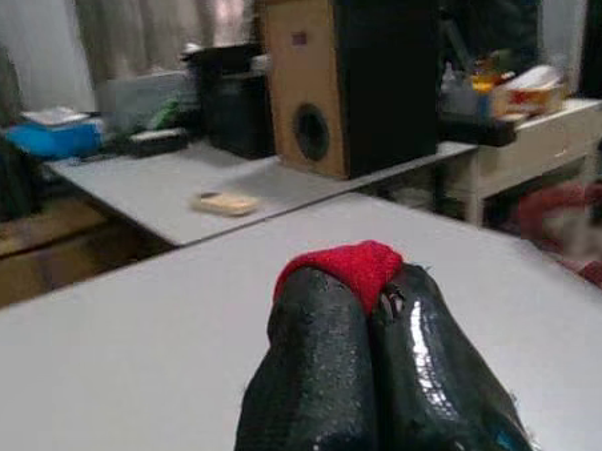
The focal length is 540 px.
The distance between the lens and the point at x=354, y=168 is 98.3 cm.
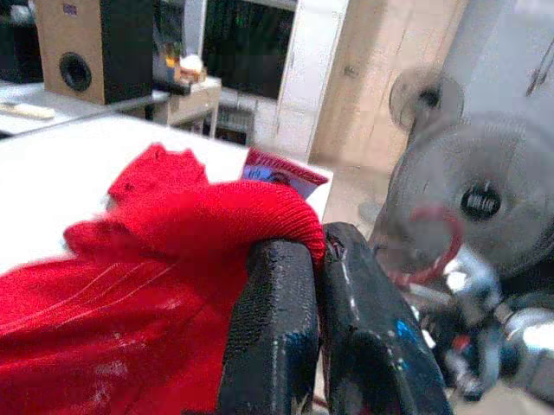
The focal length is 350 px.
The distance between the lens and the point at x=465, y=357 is 28.0 cm.
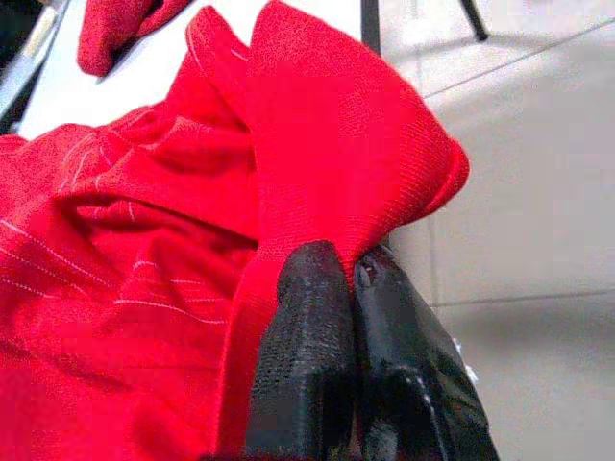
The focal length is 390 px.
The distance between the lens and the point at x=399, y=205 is 8.7 cm.
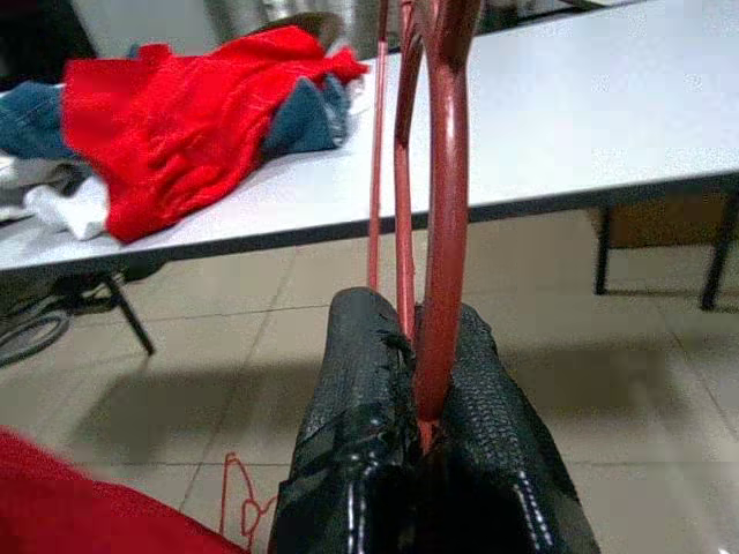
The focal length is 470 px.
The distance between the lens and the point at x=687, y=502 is 80.1 cm.
